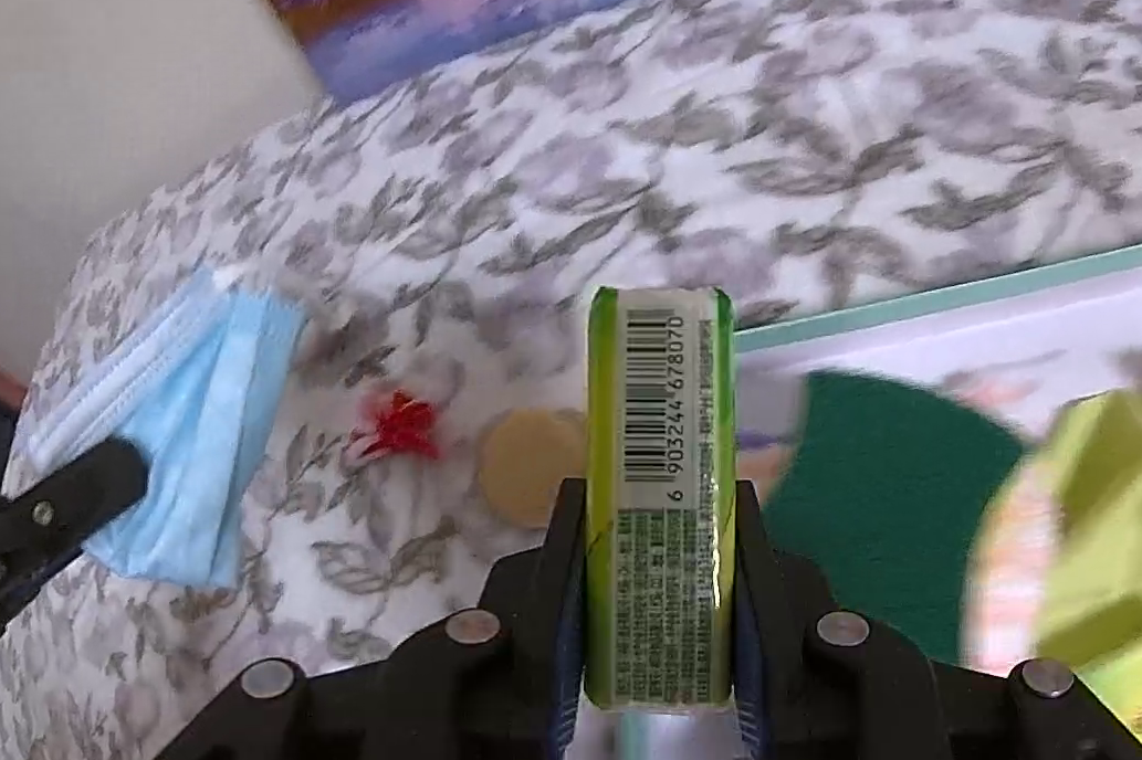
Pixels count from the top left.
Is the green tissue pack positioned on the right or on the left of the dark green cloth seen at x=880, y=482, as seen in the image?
Left
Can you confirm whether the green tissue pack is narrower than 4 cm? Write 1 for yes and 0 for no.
1
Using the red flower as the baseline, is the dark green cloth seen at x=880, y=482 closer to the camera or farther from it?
Closer
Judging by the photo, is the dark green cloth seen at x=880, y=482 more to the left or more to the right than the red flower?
Right
